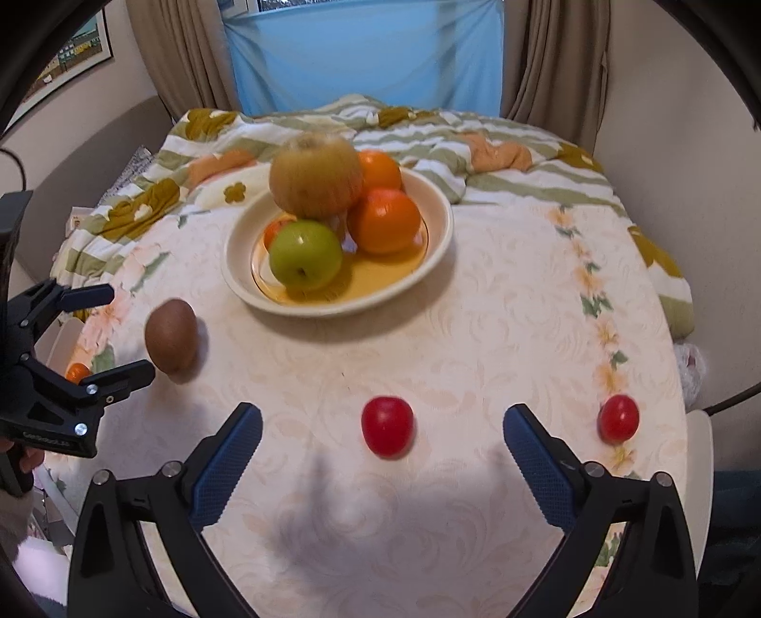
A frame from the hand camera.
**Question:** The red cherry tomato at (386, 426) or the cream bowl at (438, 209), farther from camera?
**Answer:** the cream bowl

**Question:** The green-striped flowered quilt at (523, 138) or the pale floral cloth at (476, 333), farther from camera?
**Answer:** the green-striped flowered quilt

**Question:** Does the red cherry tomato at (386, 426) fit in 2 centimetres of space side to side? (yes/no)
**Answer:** no

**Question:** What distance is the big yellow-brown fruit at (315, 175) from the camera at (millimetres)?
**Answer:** approx. 169 millimetres

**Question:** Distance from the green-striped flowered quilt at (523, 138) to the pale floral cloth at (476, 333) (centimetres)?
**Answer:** approx. 93.9 centimetres

